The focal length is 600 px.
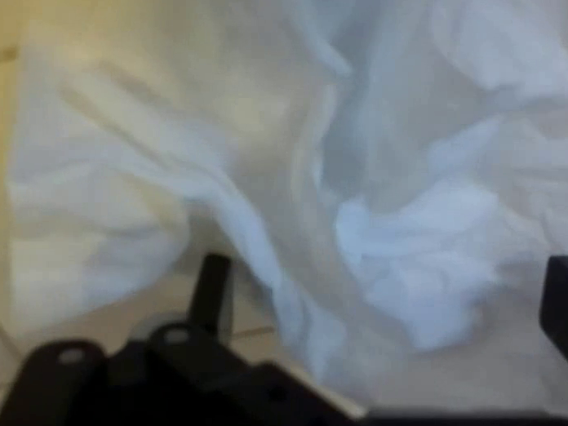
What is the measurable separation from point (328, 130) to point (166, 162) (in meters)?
0.040

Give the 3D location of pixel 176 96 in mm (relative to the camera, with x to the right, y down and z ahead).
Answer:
(-25, -27, 139)

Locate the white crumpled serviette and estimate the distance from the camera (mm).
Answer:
[277, 128], 143 mm

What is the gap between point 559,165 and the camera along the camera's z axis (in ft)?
0.488

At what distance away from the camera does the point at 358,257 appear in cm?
16.1

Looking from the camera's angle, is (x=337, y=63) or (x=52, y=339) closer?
(x=337, y=63)

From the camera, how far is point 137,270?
6.40 inches

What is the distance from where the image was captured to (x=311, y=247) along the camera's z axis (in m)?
0.158

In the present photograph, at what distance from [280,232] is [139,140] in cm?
4.3

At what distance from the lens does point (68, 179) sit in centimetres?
14.4

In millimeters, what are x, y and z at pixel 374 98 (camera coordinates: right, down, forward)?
(21, -27, 139)

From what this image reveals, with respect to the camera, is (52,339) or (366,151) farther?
(52,339)

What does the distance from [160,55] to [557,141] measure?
0.318ft

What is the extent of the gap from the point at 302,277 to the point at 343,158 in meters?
0.037

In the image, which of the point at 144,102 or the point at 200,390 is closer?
the point at 200,390

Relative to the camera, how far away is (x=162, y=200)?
0.150m

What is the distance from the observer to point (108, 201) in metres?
0.149

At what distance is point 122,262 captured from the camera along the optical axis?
6.28 inches
